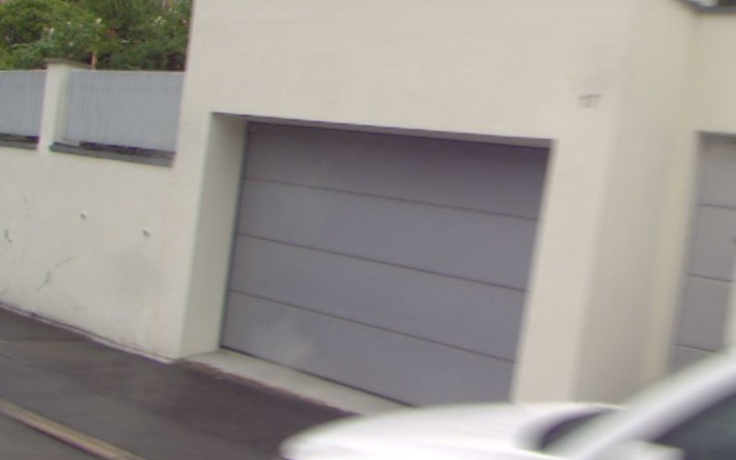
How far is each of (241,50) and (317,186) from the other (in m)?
1.46

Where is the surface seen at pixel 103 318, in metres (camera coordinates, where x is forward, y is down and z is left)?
(10.68, 0.93, 2.81)

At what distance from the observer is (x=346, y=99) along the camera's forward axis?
326 inches

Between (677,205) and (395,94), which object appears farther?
(395,94)

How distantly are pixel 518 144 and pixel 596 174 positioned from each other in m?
1.14

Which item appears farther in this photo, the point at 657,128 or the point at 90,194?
the point at 90,194

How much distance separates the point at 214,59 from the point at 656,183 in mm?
4639

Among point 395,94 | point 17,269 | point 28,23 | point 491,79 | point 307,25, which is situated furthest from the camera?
point 28,23

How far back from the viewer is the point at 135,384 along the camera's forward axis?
8.45 m

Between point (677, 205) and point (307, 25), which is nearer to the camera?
point (677, 205)

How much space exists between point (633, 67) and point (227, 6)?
4.49 meters

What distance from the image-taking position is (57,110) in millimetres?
11741

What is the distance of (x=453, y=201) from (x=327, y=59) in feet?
5.58

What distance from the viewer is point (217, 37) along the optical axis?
9.57 metres

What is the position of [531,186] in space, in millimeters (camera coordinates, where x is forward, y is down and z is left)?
(7418, -341, -1307)

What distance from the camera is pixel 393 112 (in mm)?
7904

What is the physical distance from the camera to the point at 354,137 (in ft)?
28.9

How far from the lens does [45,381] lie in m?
8.24

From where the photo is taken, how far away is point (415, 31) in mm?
7829

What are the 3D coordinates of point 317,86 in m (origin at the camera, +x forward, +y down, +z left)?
(8.55, -1.21, 0.41)

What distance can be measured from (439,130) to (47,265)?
237 inches

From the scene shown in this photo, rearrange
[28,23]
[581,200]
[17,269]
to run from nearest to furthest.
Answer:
[581,200] → [17,269] → [28,23]

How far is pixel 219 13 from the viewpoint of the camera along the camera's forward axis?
9.56 metres
